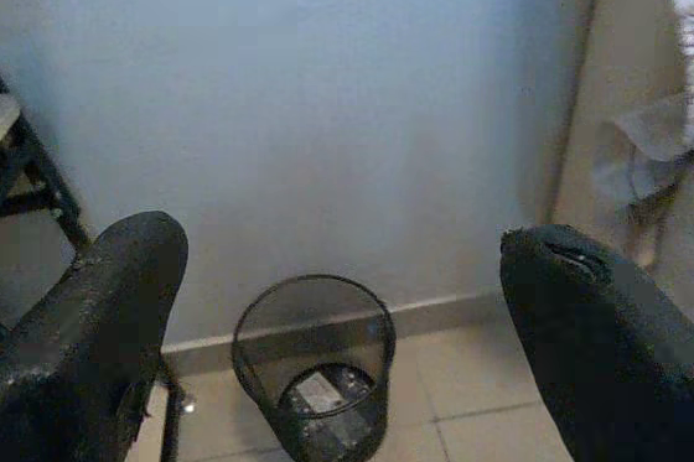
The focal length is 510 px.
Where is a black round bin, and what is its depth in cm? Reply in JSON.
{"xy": [317, 372], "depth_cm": 97.9}
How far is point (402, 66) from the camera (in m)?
0.659
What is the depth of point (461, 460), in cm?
84.4
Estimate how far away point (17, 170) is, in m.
0.587
